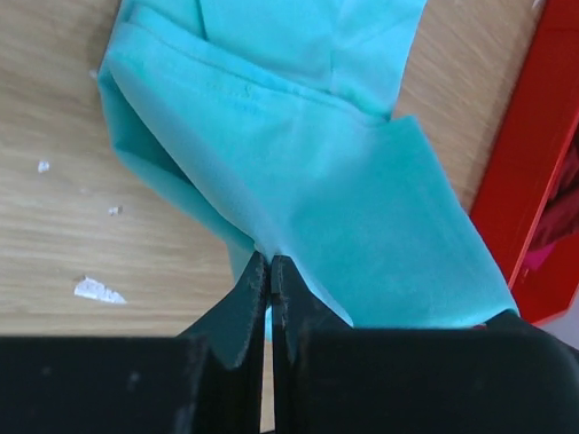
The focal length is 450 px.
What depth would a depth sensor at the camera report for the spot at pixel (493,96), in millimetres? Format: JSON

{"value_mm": 482}

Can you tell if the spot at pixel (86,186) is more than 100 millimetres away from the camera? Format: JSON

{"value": true}

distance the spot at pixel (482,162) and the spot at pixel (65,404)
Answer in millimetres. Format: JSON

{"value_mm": 547}

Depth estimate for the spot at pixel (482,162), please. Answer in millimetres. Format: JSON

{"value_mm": 518}

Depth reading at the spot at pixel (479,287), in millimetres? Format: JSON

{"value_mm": 237}

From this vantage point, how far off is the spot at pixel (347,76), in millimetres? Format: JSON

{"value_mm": 319}

